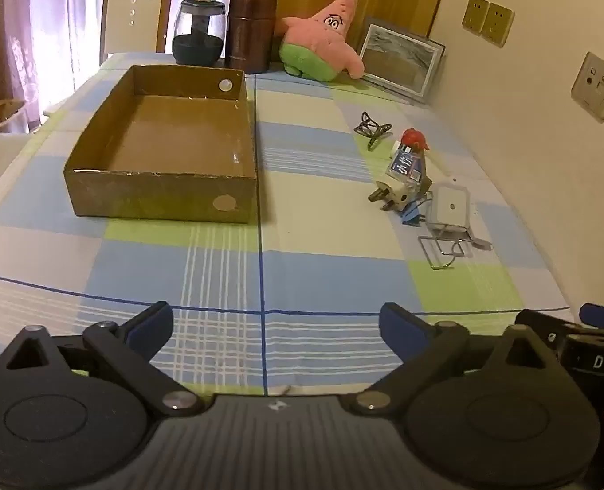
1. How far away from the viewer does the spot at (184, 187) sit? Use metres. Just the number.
0.323
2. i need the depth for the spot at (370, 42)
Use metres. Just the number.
0.728
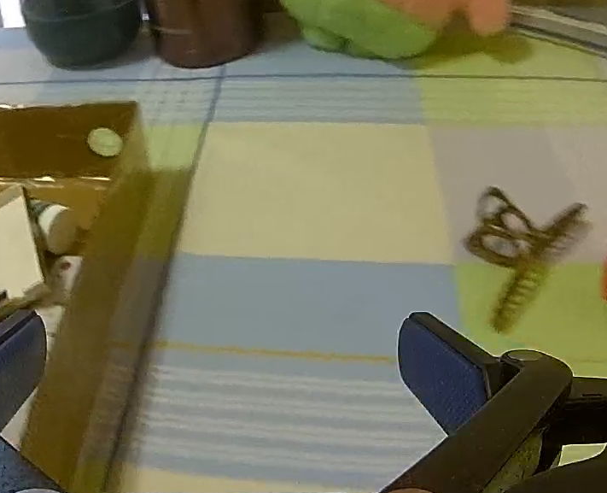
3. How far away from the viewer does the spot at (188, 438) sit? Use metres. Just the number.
0.301
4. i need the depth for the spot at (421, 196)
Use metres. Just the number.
0.420
